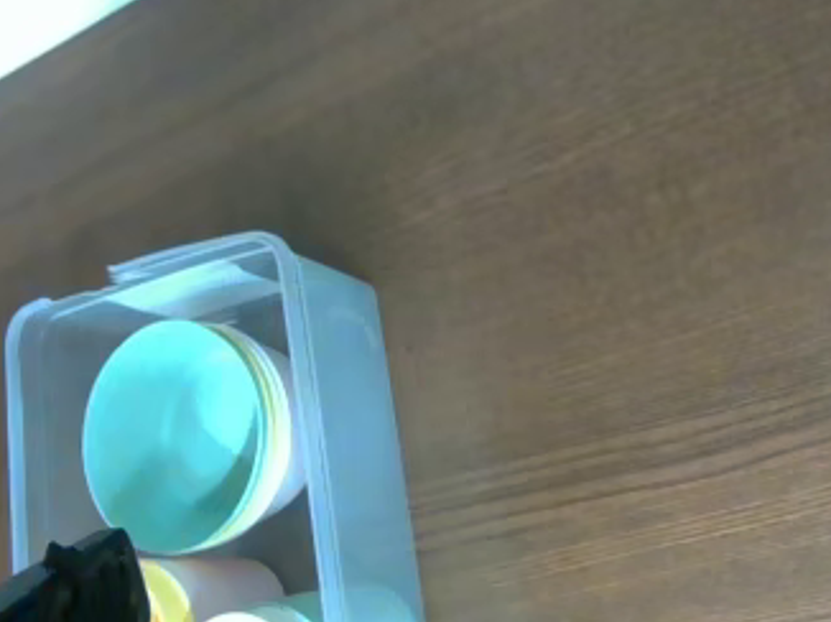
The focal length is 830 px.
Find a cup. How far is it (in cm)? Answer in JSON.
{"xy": [195, 470], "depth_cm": 47.2}
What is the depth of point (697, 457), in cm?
40.0
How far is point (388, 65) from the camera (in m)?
0.502
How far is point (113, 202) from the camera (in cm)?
56.7
